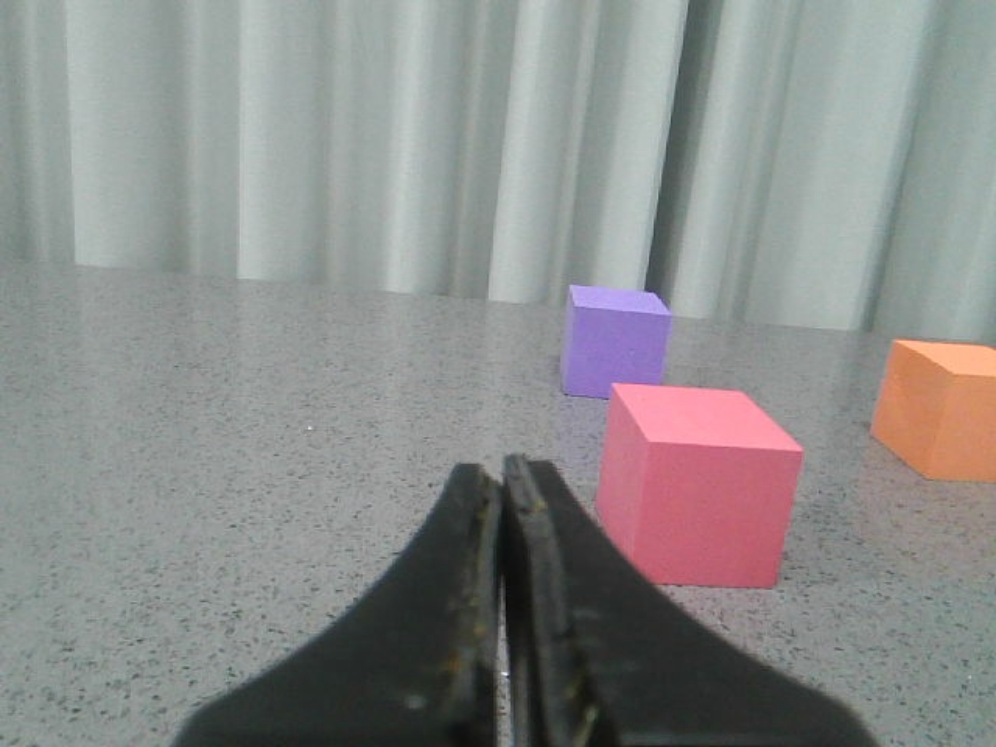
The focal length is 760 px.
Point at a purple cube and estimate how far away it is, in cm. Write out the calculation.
Position in the image: (617, 330)
Edges: (564, 338), (665, 349)
Apparent size = sqrt((665 - 564)^2 + (349 - 338)^2) = 102 px
Physical size: about 6.3 cm
Depth = focal length * physical size / apparent size = 760 * 6.3 / 102 = 46.9 cm
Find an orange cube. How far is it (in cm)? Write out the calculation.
Position in the image: (936, 413)
Edges: (932, 478), (940, 343)
Apparent size = sqrt((940 - 932)^2 + (478 - 343)^2) = 135 px
Physical size: about 7.9 cm
Depth = focal length * physical size / apparent size = 760 * 7.9 / 135 = 44.5 cm
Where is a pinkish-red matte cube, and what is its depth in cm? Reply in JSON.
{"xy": [701, 470], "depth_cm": 28.5}
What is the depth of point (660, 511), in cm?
29.0
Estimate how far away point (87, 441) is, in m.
0.368
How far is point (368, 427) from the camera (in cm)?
41.4
